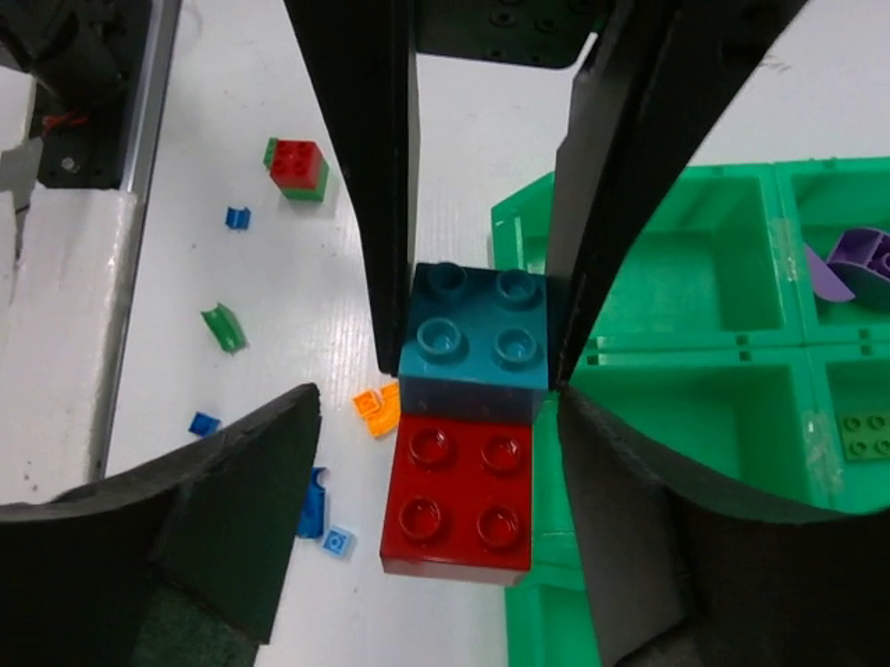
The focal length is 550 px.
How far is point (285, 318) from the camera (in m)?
0.426
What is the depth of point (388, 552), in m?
0.111
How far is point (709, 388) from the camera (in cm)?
37.8
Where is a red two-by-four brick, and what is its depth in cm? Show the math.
Position in the image: (459, 506)
Opposite edges: (453, 578), (468, 423)
Size in pixels = √((468 − 453)² + (578 − 423)²) = 156 px
Actual size ≈ 3.3 cm
Distance from the camera = focal length × actual size / size in pixels = 550 × 3.3 / 156 = 11.6 cm
